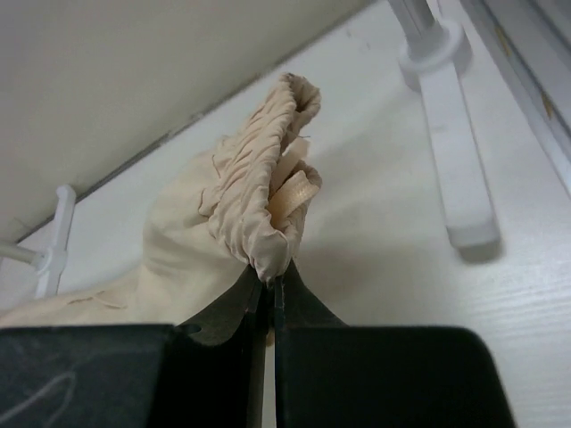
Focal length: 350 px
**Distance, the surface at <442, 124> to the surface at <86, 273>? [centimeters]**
57.0 cm.

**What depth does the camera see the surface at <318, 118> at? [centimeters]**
39.1 cm.

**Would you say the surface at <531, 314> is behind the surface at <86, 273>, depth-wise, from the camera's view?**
No.

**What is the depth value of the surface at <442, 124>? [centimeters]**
27.3 cm.

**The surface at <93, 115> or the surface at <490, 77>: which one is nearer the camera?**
The surface at <490, 77>.

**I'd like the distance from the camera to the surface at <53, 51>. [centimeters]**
48.7 cm.

